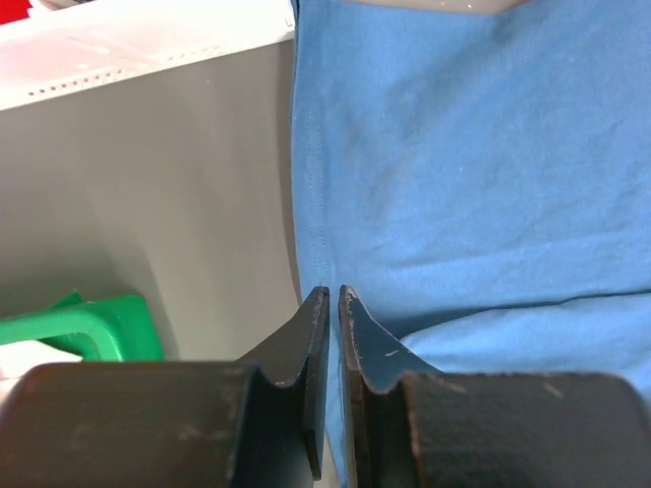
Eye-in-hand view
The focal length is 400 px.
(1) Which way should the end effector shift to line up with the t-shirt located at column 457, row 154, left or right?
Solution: right
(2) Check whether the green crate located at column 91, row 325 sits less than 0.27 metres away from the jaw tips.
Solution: yep
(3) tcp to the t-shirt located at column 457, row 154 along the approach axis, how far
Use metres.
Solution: approx. 0.107 metres
